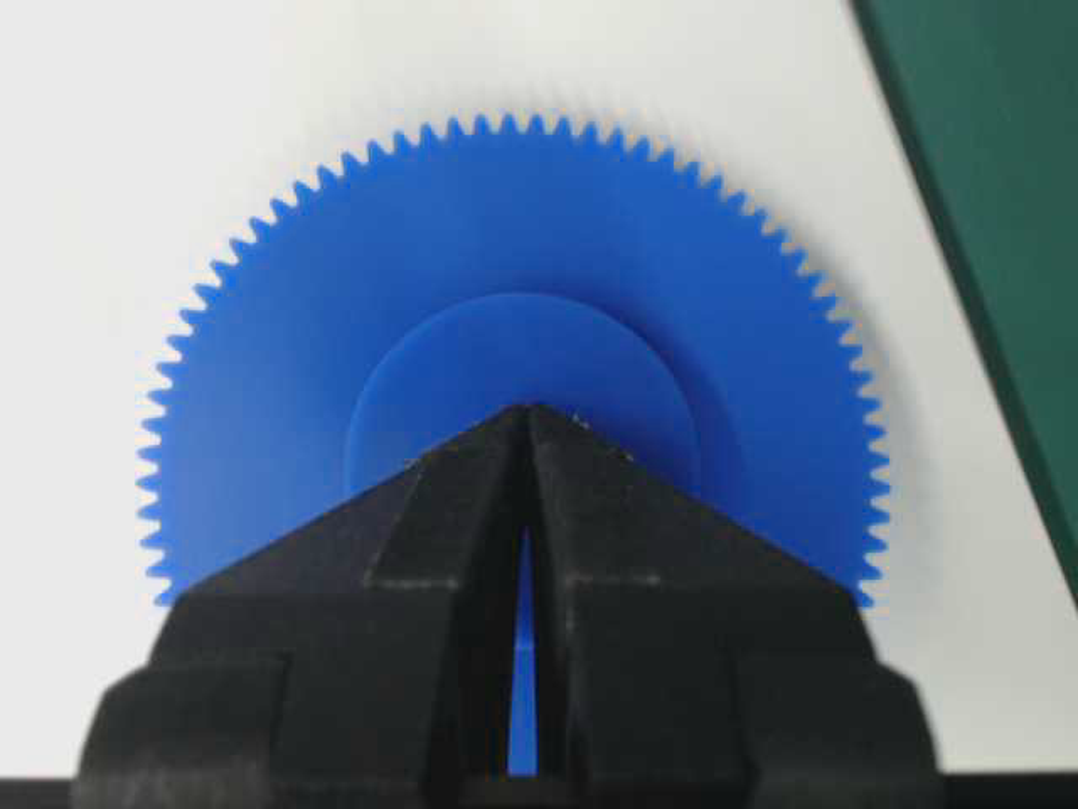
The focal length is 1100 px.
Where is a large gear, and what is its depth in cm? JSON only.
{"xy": [560, 248], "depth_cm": 17.5}
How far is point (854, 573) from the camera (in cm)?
17.7
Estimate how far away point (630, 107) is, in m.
0.195
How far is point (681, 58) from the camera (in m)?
0.195
